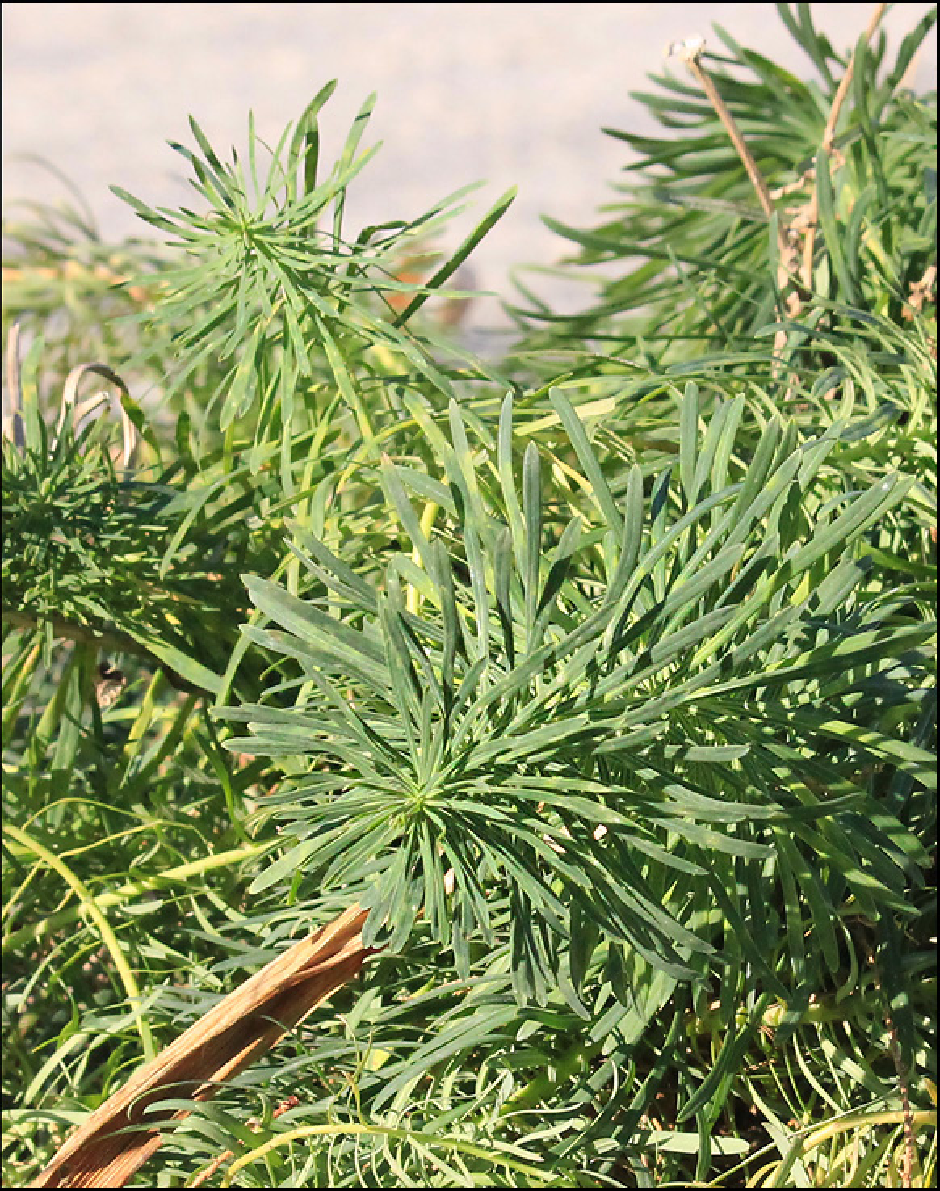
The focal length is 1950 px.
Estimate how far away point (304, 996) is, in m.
0.32
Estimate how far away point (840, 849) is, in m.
0.29
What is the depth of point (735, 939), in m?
0.29
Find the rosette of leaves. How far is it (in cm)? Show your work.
Position in the image: (294, 283)
Opposite edges: (178, 144), (385, 409)
Span in pixels = √((385 - 178)² + (409 - 144)²) = 336 px
Physical span ≈ 5.8 cm
Distance from the camera = focal length × physical span / span in pixels = 1950 × 5.8 / 336 = 33.7 cm
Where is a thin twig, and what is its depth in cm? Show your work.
Position in the image: (746, 160)
Opposite edges: (688, 37), (798, 303)
Span in pixels = √((798 - 688)² + (303 - 37)²) = 288 px
Physical span ≈ 5.7 cm
Distance from the camera = focal length × physical span / span in pixels = 1950 × 5.7 / 288 = 38.6 cm
